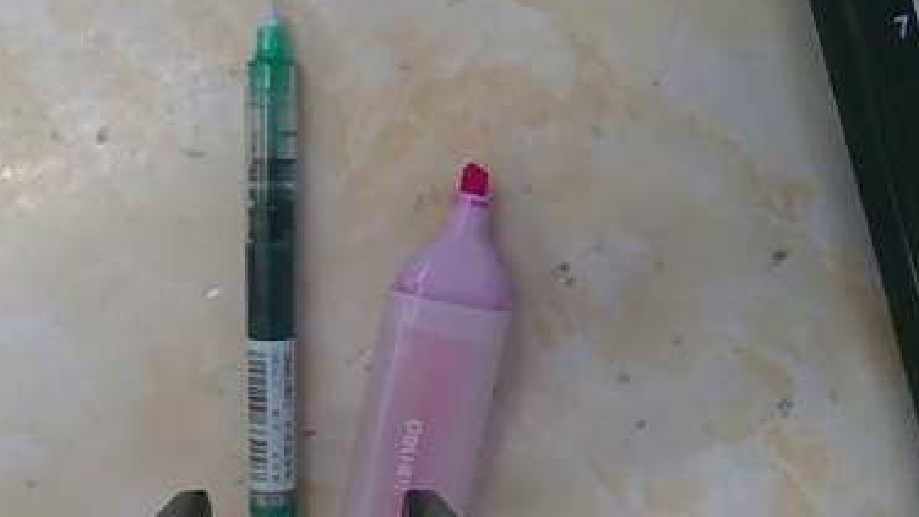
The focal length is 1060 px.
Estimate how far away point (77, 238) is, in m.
0.209
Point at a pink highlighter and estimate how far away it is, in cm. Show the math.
Position in the image: (447, 300)
Opposite edges: (366, 412), (481, 437)
Size in the image = √((481 − 366)² + (437 − 412)²) = 118 px
True size ≈ 2.2 cm
Distance from the camera = focal length × true size / size in the image = 1060 × 2.2 / 118 = 19.8 cm
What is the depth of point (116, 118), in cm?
20.4
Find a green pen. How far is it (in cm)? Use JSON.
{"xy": [273, 101], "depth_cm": 19.5}
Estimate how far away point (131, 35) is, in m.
0.201
